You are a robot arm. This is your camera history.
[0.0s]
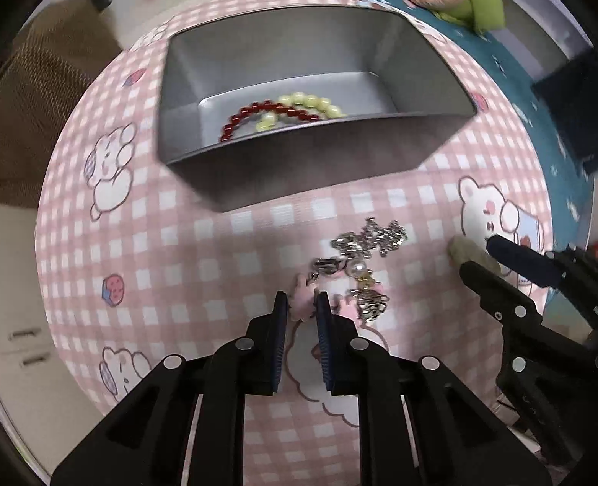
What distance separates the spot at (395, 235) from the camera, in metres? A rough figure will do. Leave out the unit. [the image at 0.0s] 0.12
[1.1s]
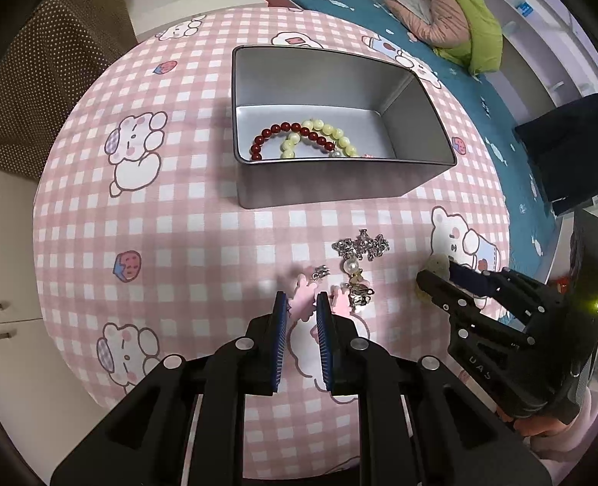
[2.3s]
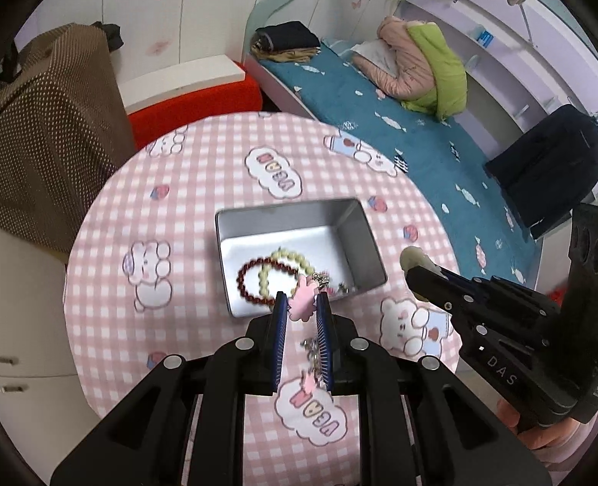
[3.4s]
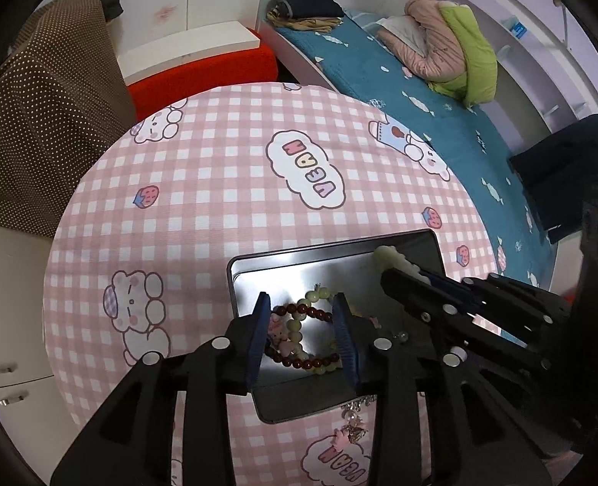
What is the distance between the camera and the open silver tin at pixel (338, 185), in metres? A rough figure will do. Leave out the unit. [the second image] 0.14
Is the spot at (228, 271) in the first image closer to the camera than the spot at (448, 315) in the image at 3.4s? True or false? False
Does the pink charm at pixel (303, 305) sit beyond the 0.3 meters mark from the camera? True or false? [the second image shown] False
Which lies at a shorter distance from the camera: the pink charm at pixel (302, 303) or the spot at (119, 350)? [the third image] pink charm at pixel (302, 303)
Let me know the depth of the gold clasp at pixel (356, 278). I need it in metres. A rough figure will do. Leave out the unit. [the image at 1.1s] 0.17
